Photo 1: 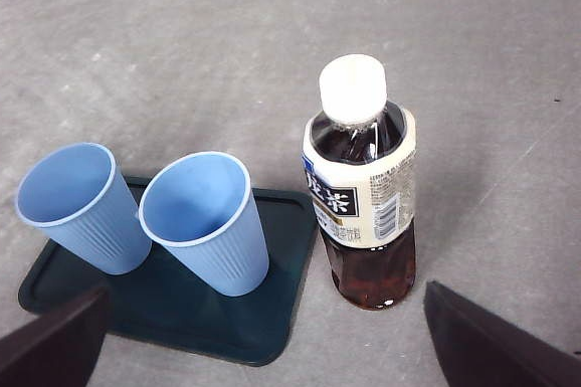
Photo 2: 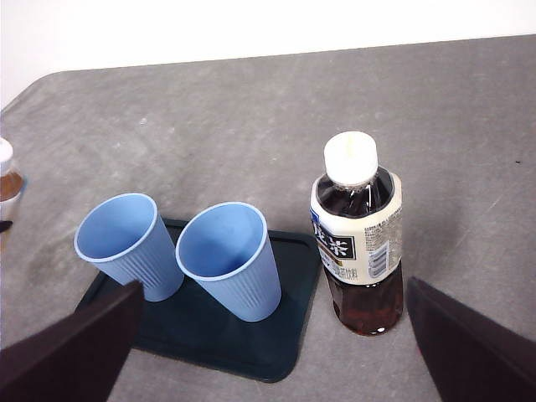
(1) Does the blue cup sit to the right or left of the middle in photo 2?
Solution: left
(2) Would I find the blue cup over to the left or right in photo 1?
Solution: left
